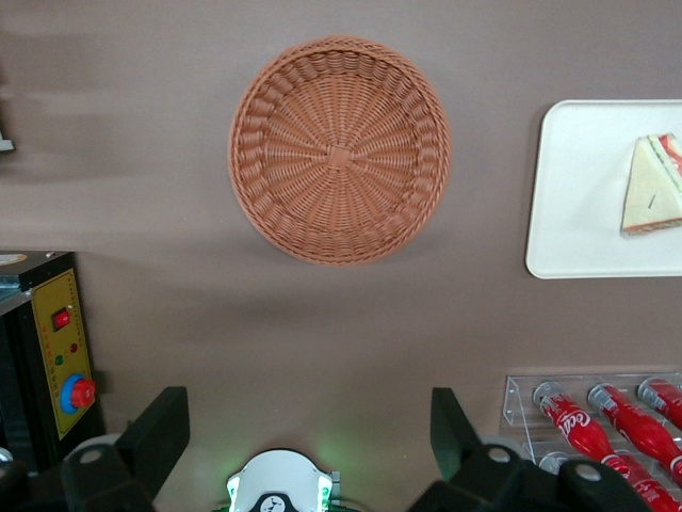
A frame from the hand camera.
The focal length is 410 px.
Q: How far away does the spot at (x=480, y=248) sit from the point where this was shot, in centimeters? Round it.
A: Maybe 64 cm.
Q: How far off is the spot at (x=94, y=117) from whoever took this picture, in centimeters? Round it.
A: Estimated at 57 cm.
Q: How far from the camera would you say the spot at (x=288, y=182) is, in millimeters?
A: The depth is 595 mm.
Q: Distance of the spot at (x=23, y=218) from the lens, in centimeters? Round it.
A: The camera is 60 cm from the spot at (x=23, y=218).
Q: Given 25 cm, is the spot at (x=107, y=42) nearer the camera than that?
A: No
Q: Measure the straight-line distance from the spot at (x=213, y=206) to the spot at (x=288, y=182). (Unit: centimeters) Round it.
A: They're about 12 cm apart.
